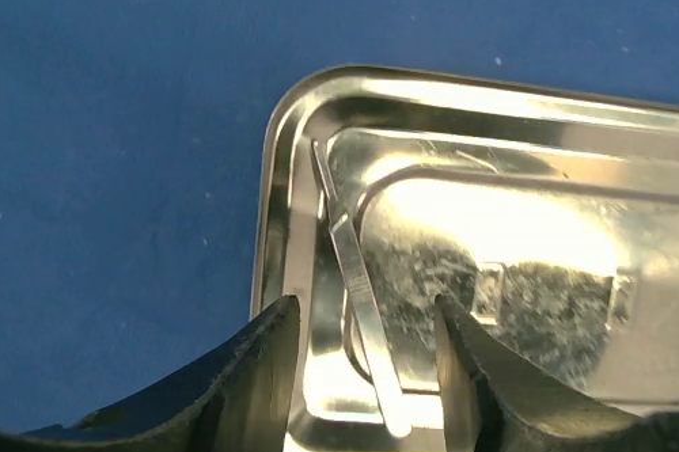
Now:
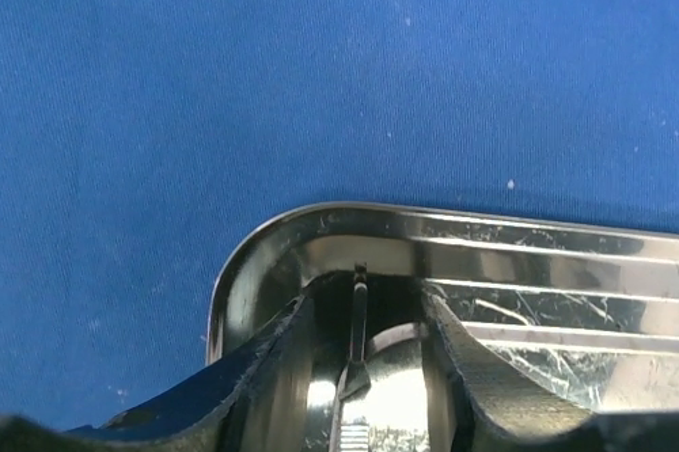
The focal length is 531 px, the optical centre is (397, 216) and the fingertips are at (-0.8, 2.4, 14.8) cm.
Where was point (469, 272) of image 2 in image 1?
[455, 128]
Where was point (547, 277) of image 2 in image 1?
[512, 134]
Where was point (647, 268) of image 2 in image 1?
[584, 129]
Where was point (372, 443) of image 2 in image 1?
[382, 260]
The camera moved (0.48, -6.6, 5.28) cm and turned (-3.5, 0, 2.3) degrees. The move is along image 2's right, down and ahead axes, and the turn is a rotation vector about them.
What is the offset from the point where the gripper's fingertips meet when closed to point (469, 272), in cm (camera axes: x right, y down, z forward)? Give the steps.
Match in image 1: (455, 128)
Lens distortion: small
Without the rotation = (455, 128) rotated by (3.5, 0, -2.3) degrees = (451, 92)
Disparity in y = 92 − 272 = -180 px
Pixels from centre = 92 − 216 = -124 px
Depth = (focal length × move down − pixels from centre × move ahead) ÷ disparity = (531 × (-6.6) − (-124) × 5.28) ÷ (-180) = (-3504.6 − (-654.72)) ÷ (-180) = -2849.88 ÷ (-180) = 15.8 cm
Right of the camera = (x − centre x) × depth ÷ focal length = (469 − 397) × 15.8 ÷ 531 = 2.1 cm
Down from the camera = (y − centre y) × depth ÷ focal length = (272 − 216) × 15.8 ÷ 531 = 1.7 cm
Offset = (right, down, depth) − fingertips = (2.1, 1.7, 15.8) − (-0.8, 2.4, 14.8) = (2.9, -0.7, 1.0) cm
Would the fingertips close on that exact spot? maybe
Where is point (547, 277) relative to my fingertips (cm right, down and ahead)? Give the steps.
Match in image 1: (512, 134)
Lens distortion: small
Without the rotation = (512, 134) rotated by (3.5, 0, -2.3) degrees = (509, 96)
Disparity in y = 96 − 277 = -181 px
Pixels from centre = 96 − 216 = -120 px
Depth = (focal length × move down − pixels from centre × move ahead) ÷ disparity = (531 × (-6.6) − (-120) × 5.28) ÷ (-181) = (-3504.6 − (-633.6)) ÷ (-181) = -2871 ÷ (-181) = 15.9 cm
Right of the camera = (x − centre x) × depth ÷ focal length = (547 − 397) × 15.9 ÷ 531 = 4.5 cm
Down from the camera = (y − centre y) × depth ÷ focal length = (277 − 216) × 15.9 ÷ 531 = 1.8 cm
Offset = (right, down, depth) − fingertips = (4.5, 1.8, 15.9) − (-0.8, 2.4, 14.8) = (5.3, -0.6, 1.1) cm
Would the fingertips close on that exact spot? no
